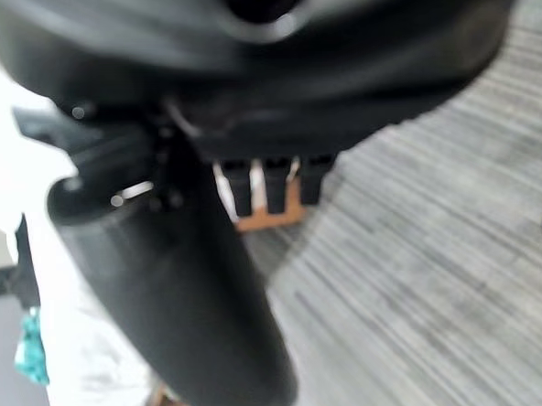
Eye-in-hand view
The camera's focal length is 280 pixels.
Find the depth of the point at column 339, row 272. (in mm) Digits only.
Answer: 921
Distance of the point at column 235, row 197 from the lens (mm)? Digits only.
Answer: 139
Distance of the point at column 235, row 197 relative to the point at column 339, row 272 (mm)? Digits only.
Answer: 854
